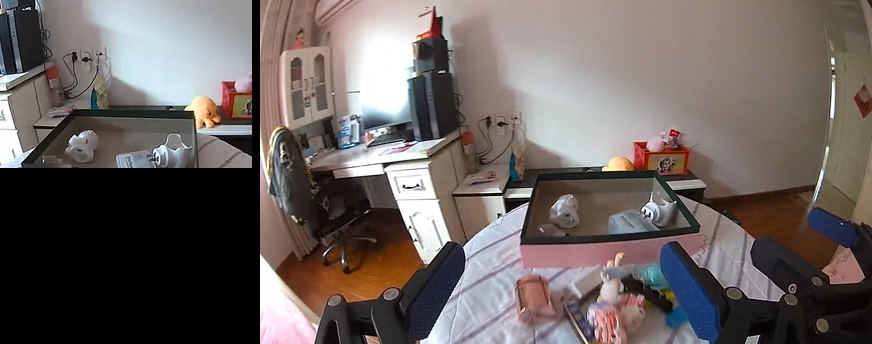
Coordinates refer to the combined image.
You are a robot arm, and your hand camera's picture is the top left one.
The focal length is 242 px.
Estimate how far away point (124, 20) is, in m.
1.415
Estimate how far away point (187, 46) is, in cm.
140.4
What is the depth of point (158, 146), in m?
0.495
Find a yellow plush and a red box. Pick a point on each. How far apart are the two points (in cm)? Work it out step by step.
Yellow plush: pixel (203, 112), depth ~ 122.9 cm
Red box: pixel (251, 102), depth ~ 123.6 cm
Difference across the image ~ 30.0 cm
Depth difference = 123.6 - 122.9 = 0.7 cm
Total distance = sqrt(difference across the image**2 + depth difference**2) = sqrt(30.0**2 + 0.7**2) = 30.0 cm
